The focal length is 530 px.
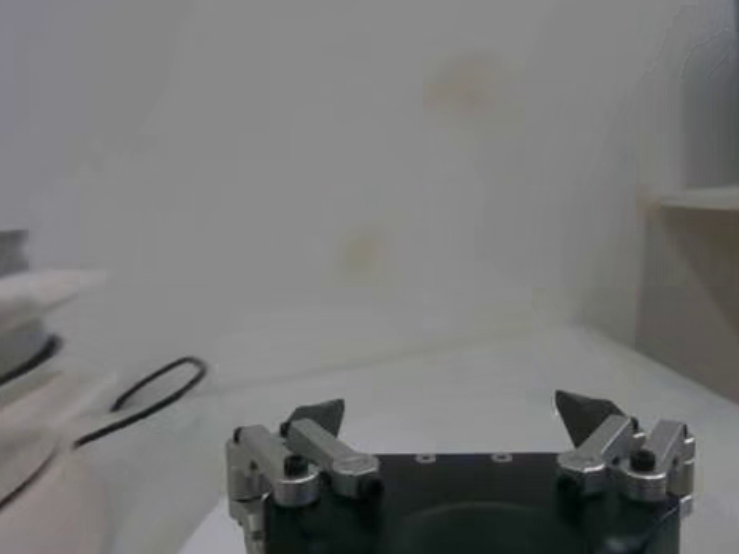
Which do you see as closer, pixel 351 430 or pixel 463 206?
pixel 351 430

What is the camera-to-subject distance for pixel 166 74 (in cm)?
59.4

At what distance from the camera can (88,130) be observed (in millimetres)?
597

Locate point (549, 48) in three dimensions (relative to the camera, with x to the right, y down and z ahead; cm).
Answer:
(22.6, -28.5, 63.8)

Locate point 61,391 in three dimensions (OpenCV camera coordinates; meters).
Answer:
(-0.167, 0.063, 0.304)

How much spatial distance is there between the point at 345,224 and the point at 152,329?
25.6 centimetres

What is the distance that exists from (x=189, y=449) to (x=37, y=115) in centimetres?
38.3

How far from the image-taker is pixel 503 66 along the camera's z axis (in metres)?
0.635

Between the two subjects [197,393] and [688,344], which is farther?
[688,344]

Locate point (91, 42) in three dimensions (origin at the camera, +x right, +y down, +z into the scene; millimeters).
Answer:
(-287, -244, 581)

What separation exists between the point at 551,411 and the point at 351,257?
0.994 feet

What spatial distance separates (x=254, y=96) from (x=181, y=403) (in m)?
0.361

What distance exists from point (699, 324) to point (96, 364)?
809 millimetres

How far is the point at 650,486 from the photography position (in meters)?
0.133

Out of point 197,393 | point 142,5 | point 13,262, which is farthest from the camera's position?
point 197,393

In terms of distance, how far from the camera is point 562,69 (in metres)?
0.644

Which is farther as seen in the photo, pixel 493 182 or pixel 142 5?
pixel 493 182

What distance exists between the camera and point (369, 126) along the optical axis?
24.71 inches

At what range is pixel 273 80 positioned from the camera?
1.991ft

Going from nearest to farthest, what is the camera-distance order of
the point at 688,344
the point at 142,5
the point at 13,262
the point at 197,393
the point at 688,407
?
the point at 13,262 → the point at 688,407 → the point at 142,5 → the point at 197,393 → the point at 688,344

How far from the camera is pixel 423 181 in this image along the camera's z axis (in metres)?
0.646

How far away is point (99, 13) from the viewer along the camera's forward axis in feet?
1.895

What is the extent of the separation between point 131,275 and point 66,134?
0.531 feet
